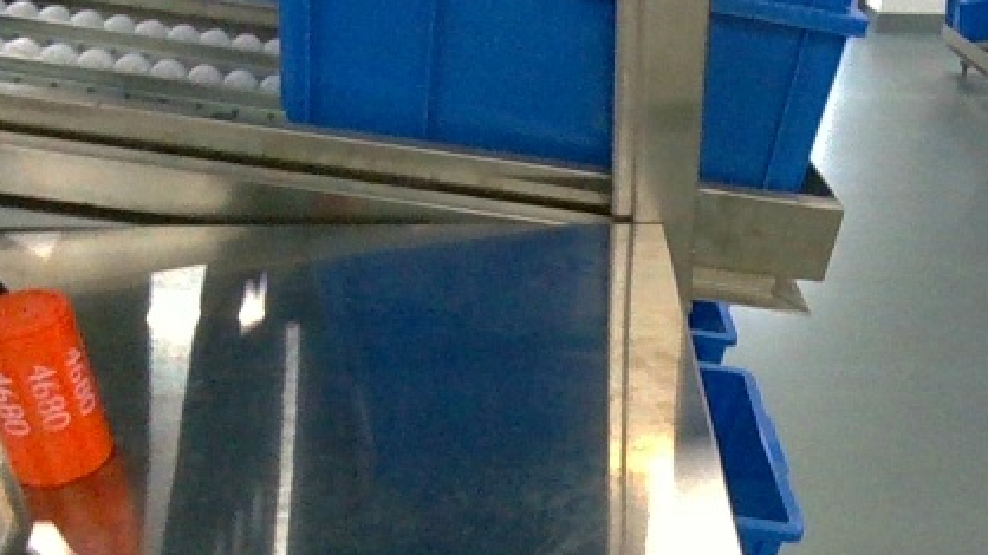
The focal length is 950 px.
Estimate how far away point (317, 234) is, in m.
0.725
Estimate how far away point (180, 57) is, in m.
1.031
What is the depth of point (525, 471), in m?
0.463
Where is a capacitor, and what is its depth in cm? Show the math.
Pixel: (36, 390)
Endpoints: (4, 294), (78, 478)
Apparent span = √((78 - 4)² + (478 - 294)²) = 198 px
Real span ≈ 9.2 cm
Depth = focal length × real span / apparent span = 950 × 9.2 / 198 = 44.1 cm
